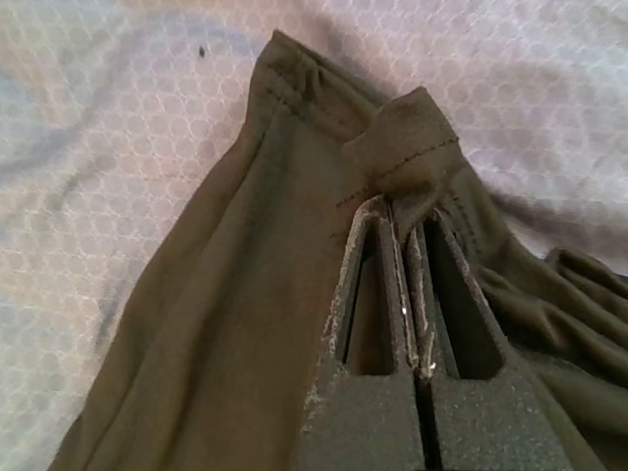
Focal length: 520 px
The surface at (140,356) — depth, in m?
0.172 m
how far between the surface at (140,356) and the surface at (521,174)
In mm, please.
136 mm
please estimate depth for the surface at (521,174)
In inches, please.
6.4 in
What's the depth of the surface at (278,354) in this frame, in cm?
16.4 cm
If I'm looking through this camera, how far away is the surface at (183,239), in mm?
173 mm
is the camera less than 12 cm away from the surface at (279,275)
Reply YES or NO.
NO
